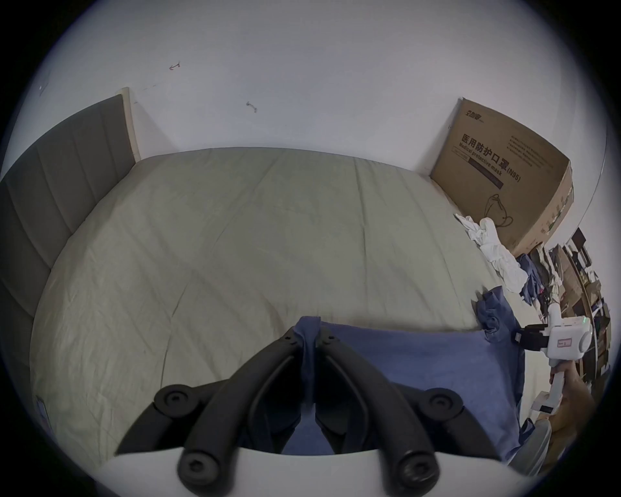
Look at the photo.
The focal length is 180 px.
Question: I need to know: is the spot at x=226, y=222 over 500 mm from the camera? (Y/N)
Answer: N

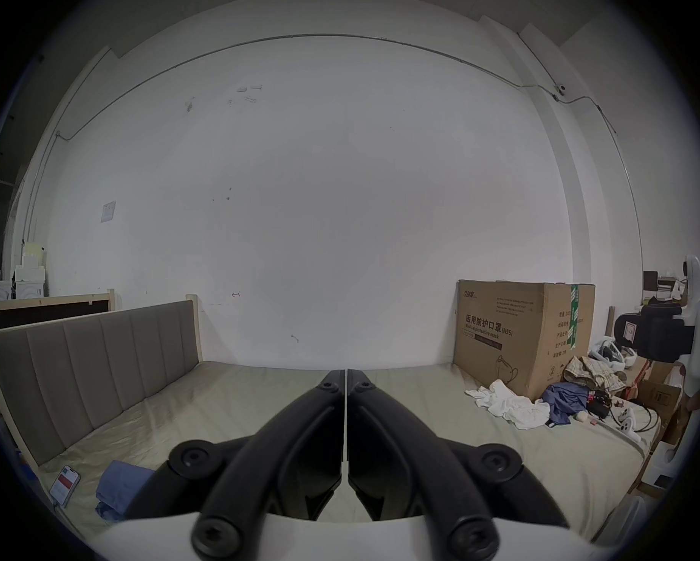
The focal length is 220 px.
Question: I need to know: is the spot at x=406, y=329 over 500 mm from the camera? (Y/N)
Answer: Y

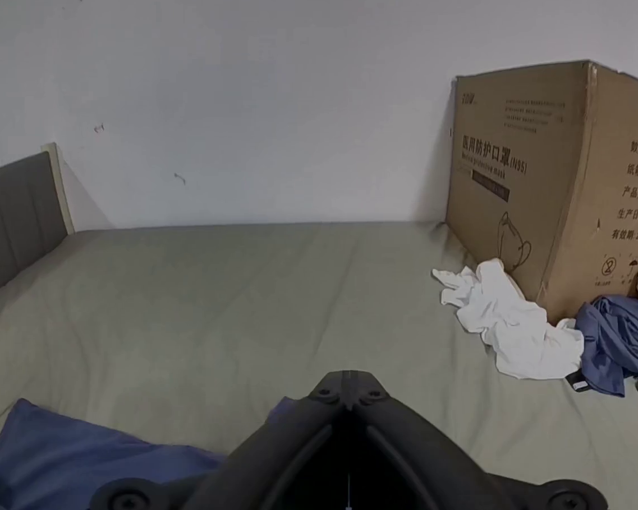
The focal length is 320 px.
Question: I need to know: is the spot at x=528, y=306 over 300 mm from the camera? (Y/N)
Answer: Y

